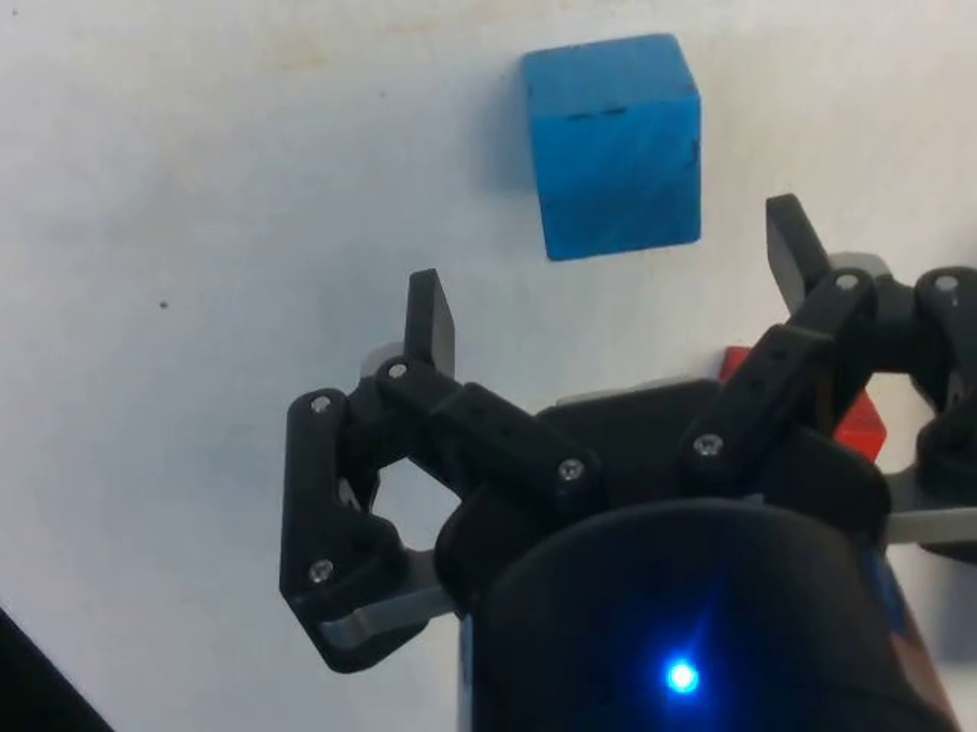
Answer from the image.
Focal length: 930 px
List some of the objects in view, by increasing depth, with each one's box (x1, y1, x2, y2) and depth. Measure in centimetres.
- blue cube: [524, 35, 701, 261]; 26.2 cm
- red block: [721, 346, 887, 462]; 34.5 cm

